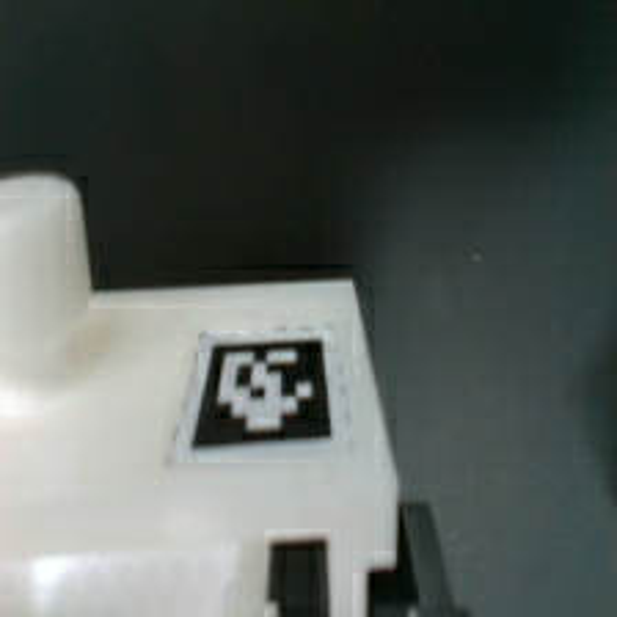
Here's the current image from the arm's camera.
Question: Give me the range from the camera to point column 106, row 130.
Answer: Point column 106, row 130 appears at a camera distance of 10.0 centimeters.

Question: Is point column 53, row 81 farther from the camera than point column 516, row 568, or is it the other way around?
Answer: Between point column 516, row 568 and point column 53, row 81, the one that lies farther from the camera is point column 516, row 568.

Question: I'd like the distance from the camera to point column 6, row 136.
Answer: Point column 6, row 136 sits 10.0 centimeters from the camera.

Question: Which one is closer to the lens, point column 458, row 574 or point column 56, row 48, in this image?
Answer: Of point column 458, row 574 and point column 56, row 48, the camera is closer to point column 56, row 48.

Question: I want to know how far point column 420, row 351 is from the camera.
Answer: The distance from the camera to point column 420, row 351 is 11.1 centimeters.

